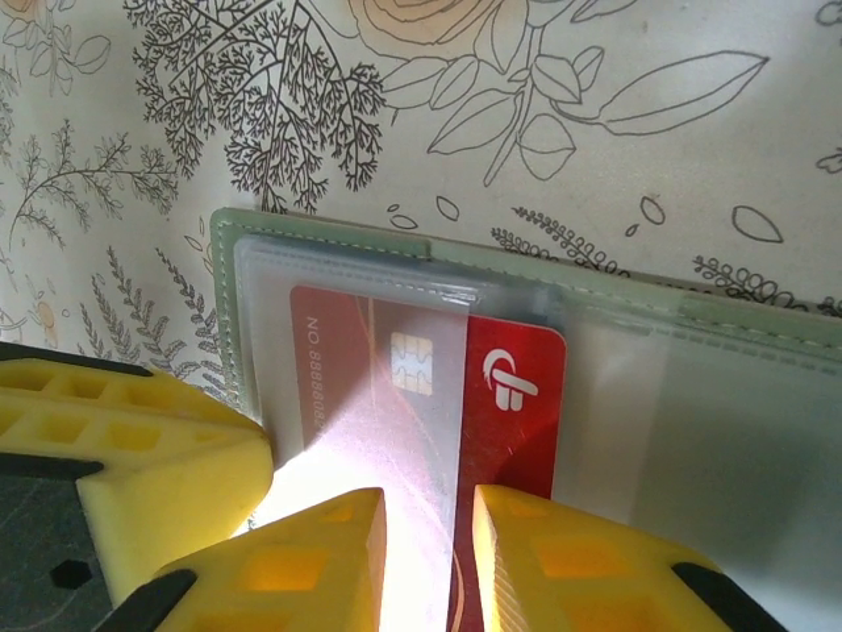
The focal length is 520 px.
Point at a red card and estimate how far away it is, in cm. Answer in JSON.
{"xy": [516, 361], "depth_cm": 8.2}
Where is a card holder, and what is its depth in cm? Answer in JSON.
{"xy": [700, 437], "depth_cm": 7.5}
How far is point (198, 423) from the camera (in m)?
0.111
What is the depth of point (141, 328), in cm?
16.8
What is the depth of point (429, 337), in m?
0.089
